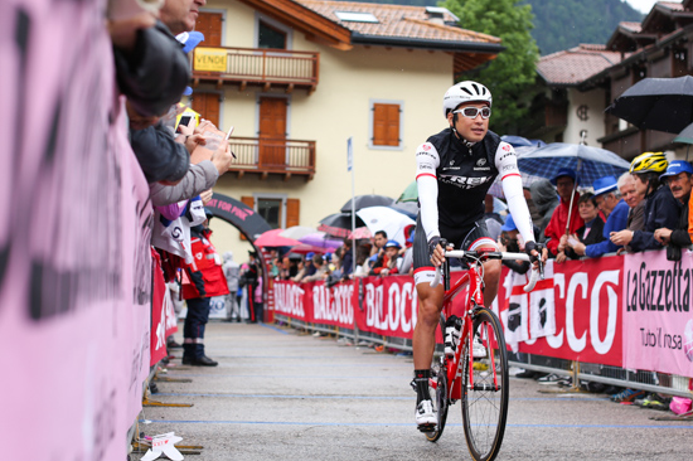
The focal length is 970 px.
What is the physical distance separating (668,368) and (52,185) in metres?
7.53

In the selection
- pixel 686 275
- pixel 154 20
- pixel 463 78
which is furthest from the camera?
pixel 463 78

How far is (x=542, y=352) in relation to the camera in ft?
35.0

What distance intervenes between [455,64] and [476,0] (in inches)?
631

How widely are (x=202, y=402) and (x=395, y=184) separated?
1331 inches

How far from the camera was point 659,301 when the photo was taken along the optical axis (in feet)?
27.6

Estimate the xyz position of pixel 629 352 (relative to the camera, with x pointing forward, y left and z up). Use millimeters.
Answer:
(8830, -2544, -1093)

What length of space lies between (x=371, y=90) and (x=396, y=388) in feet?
108

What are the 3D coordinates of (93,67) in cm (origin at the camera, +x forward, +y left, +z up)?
(177, 46, 30)

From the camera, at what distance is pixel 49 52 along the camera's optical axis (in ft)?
4.46

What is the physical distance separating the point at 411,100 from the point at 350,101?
2.63m

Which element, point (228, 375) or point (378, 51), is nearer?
point (228, 375)

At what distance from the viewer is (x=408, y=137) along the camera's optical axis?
4223cm

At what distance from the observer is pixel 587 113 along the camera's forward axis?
5112cm

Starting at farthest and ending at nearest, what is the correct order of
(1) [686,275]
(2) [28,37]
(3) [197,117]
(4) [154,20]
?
(1) [686,275]
(3) [197,117]
(4) [154,20]
(2) [28,37]

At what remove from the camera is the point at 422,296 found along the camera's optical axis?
6215 mm

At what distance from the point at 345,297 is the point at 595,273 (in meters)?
11.2

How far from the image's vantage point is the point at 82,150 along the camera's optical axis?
1.72 m

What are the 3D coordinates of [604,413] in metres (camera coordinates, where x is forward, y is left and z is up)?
(7.99, -2.10, -1.49)

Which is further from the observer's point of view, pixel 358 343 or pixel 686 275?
pixel 358 343

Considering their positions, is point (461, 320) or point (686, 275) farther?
point (686, 275)

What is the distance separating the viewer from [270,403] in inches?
334

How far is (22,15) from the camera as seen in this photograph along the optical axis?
1.22 metres
